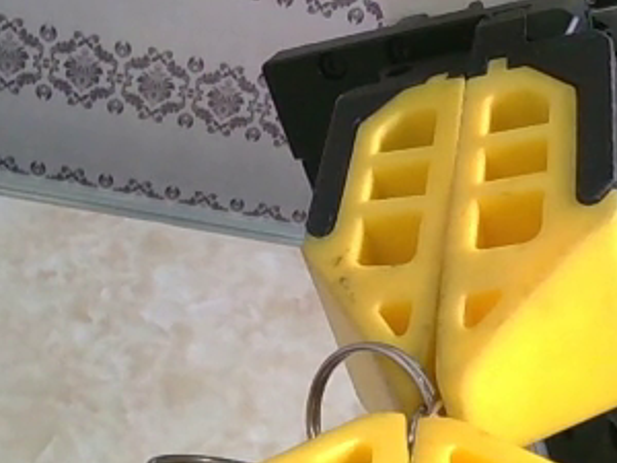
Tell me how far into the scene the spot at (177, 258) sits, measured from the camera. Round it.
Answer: About 0.65 m from the camera.
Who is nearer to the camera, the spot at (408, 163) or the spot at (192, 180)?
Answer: That would be the spot at (408, 163).
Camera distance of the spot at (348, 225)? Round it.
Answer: It's 0.13 m away.
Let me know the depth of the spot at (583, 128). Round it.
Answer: Somewhere near 0.12 m.
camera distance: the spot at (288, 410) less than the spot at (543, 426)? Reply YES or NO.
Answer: NO.
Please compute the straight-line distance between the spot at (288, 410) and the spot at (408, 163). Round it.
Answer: 0.44 m or so.
